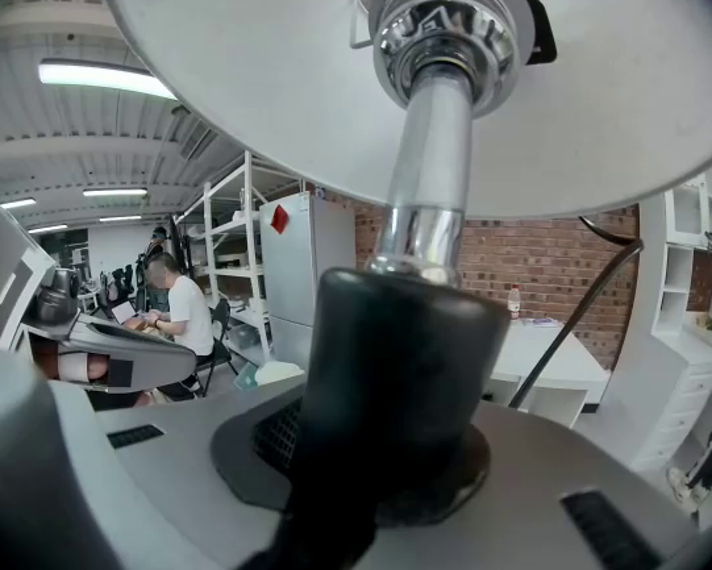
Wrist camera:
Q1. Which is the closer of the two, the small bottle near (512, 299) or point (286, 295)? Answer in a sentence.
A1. Of the small bottle near (512, 299) and point (286, 295), the lower depth value goes to the small bottle near (512, 299).

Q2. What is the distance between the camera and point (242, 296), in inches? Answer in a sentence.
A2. Point (242, 296) has a depth from the camera of 79.7 inches.

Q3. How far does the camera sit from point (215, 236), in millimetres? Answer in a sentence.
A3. In this image, the depth of point (215, 236) is roughly 2012 millimetres.

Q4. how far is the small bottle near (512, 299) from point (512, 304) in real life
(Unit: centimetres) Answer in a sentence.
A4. A string stretched from point (512, 304) to the small bottle near (512, 299) would measure 2.9 centimetres.

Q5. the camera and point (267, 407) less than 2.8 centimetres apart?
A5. No.

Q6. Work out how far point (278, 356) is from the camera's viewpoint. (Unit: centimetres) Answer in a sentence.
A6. Seen from the camera, point (278, 356) lies at a depth of 154.6 centimetres.

